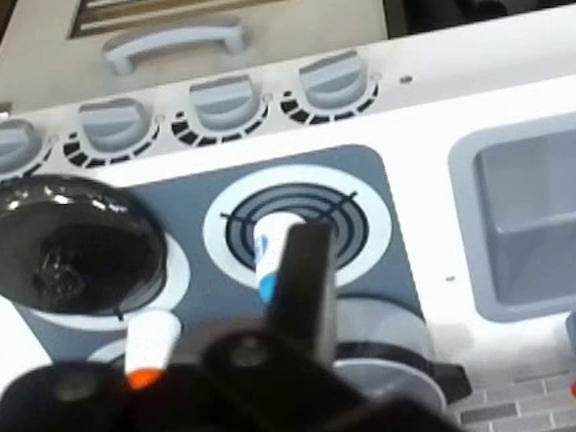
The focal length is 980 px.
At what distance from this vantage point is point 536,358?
724 mm

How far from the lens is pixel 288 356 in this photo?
11.7cm

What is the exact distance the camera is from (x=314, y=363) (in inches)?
4.59

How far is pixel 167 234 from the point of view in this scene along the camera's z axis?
637 mm

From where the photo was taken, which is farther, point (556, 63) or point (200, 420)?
point (556, 63)

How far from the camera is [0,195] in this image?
605 millimetres

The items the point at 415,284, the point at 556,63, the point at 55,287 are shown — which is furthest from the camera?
the point at 415,284

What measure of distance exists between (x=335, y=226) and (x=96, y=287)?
0.497ft

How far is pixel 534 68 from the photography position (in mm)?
572

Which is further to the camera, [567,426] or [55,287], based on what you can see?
[567,426]

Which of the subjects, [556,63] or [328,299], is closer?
[328,299]

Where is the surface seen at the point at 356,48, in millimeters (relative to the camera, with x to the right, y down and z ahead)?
(45, -111, 640)

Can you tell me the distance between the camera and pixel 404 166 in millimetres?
596

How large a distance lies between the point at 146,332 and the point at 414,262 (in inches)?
7.29

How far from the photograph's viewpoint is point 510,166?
0.69 meters

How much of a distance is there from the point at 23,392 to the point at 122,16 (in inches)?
27.45

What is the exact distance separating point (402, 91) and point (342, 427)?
508 mm

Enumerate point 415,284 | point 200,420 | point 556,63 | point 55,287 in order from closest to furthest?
point 200,420 → point 556,63 → point 55,287 → point 415,284

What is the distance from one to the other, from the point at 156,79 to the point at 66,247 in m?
0.15

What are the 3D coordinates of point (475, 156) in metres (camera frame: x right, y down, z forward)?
(0.115, -0.036, 0.591)

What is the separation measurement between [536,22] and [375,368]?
24.4cm

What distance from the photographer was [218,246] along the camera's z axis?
643mm

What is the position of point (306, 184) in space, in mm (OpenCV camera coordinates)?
(12, -20, 606)
